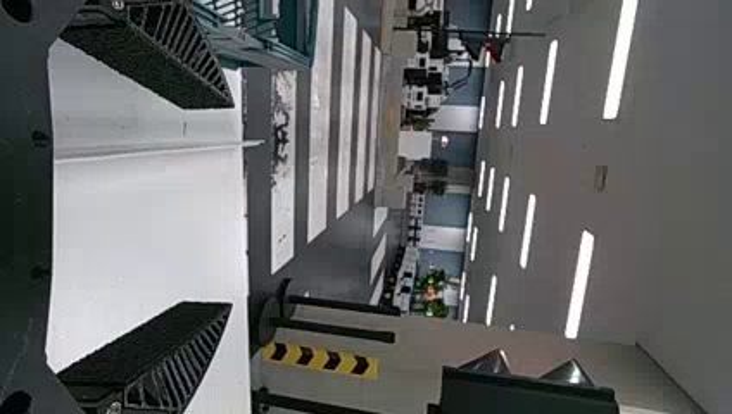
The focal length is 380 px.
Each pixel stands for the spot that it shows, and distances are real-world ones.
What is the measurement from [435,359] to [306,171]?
5.669 feet

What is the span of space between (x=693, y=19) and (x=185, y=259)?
351.8 cm

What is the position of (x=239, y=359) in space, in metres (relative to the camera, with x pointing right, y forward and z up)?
(-0.222, 0.650, -0.270)

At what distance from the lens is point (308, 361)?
2.482m

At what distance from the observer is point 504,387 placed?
160.0cm

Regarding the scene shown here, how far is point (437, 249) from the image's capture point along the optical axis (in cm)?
1329.4

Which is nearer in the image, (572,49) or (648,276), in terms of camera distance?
(648,276)

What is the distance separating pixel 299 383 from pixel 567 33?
549.8 cm

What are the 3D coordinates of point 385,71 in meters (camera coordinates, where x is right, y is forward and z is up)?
(0.341, 6.517, 2.335)

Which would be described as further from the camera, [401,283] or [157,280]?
[401,283]

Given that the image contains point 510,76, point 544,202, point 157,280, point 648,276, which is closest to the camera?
point 157,280

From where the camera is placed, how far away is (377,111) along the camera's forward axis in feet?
20.090

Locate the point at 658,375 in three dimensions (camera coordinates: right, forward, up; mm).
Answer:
(1929, 2447, -1124)

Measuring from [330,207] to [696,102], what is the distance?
300.1 centimetres

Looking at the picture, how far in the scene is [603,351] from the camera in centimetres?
270.5

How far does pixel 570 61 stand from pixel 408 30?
260.0 centimetres

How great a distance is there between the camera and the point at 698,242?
2298 mm

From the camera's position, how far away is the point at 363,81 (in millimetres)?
4851

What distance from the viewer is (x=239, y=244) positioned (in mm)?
618

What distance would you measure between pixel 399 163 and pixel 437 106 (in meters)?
1.817

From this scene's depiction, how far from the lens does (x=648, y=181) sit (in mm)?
2894

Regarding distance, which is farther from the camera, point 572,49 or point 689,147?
point 572,49

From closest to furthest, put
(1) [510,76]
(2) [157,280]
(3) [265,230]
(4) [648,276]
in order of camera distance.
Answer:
(2) [157,280], (3) [265,230], (4) [648,276], (1) [510,76]
